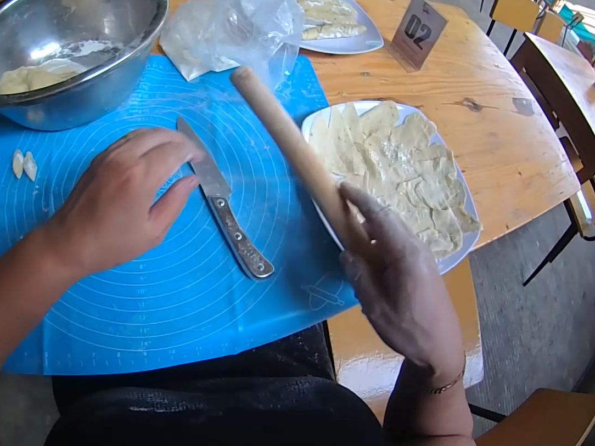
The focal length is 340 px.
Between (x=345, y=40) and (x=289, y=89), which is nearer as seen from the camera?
(x=289, y=89)

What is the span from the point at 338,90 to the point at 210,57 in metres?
0.183

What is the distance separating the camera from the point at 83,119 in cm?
31.6

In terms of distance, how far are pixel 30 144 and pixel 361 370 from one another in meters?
0.674

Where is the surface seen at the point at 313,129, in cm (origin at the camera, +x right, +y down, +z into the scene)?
(2.2, -10.8, 38.6)

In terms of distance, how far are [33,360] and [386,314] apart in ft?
1.027

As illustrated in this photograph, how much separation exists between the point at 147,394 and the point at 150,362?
0.038 metres

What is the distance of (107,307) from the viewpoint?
10.64 inches

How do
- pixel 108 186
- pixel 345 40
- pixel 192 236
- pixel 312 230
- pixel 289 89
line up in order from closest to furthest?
pixel 108 186 < pixel 192 236 < pixel 312 230 < pixel 289 89 < pixel 345 40

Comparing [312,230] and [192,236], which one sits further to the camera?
[312,230]

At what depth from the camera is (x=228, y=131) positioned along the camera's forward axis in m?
0.378

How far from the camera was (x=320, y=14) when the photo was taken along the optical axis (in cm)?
48.3

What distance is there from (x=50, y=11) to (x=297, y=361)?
0.638 meters

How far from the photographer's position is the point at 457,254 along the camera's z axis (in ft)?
1.258

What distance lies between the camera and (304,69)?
45.6cm

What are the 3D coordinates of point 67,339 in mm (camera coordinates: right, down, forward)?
(-206, 113, 247)

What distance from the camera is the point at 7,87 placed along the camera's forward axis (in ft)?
0.901

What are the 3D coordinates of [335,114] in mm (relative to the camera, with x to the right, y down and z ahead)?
(52, -134, 409)

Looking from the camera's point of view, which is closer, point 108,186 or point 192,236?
point 108,186

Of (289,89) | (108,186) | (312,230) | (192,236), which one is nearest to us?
(108,186)

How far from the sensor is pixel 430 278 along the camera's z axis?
0.760 feet

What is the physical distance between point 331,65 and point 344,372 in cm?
54.3

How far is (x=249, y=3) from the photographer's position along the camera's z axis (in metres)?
0.292
